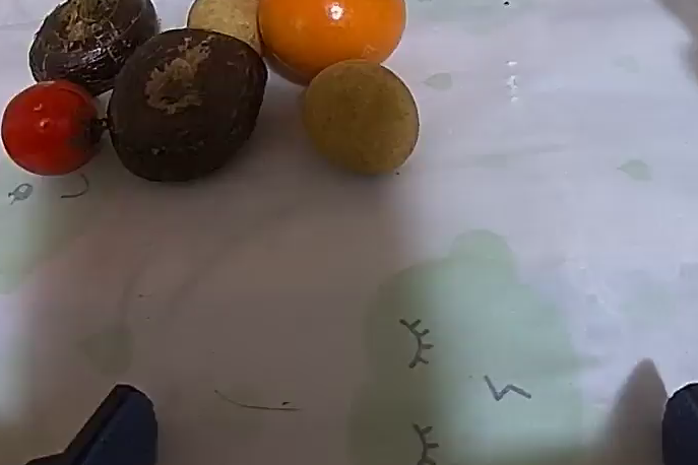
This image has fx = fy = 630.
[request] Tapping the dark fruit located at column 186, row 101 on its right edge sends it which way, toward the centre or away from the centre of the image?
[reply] Away from the centre
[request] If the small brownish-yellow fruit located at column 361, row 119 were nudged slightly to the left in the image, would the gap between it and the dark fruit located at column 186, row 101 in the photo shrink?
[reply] Yes
